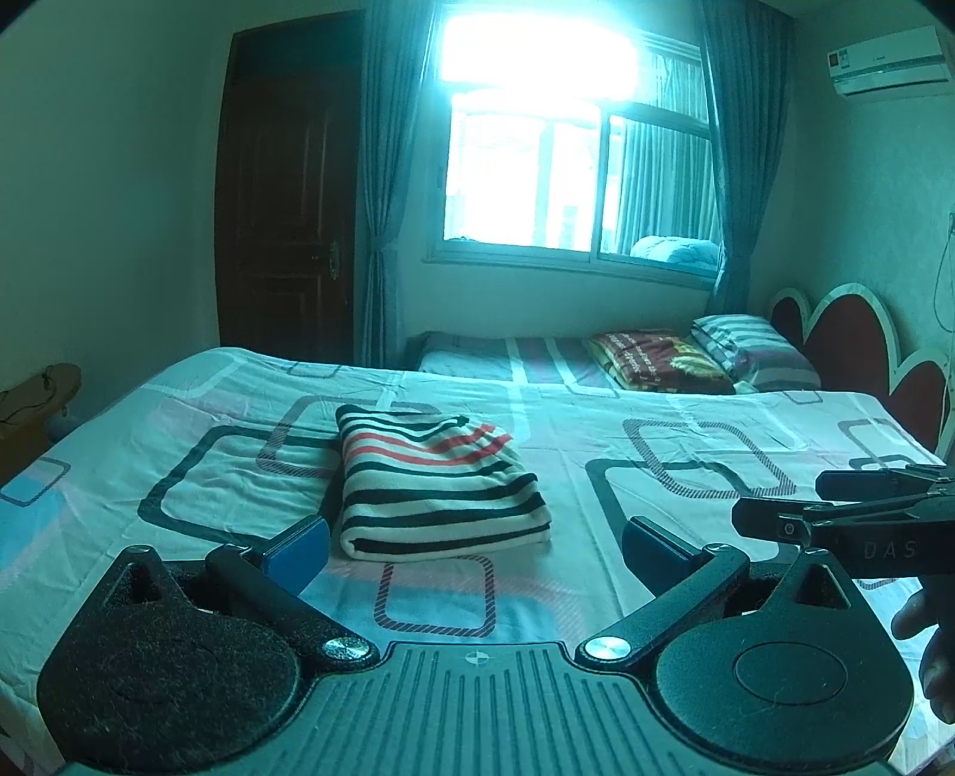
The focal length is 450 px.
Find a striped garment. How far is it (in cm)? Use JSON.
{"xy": [435, 483], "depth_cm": 49.5}
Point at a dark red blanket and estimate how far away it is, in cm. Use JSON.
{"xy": [650, 361], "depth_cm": 168.6}
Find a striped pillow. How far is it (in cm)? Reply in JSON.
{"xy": [752, 349], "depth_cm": 168.3}
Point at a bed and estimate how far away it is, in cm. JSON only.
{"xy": [626, 477], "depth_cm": 62.7}
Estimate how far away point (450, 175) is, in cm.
201.6
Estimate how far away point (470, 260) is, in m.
2.10
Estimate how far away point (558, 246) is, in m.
2.22
